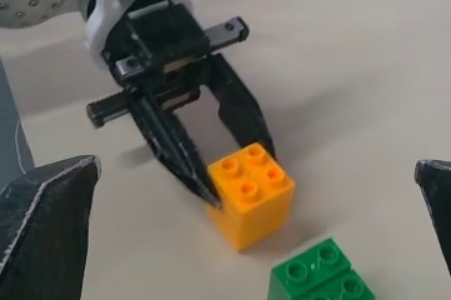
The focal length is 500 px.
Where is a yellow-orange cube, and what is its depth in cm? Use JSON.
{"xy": [250, 190], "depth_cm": 23.2}
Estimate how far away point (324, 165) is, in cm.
28.5
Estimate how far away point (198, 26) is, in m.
0.258
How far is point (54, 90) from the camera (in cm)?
33.1
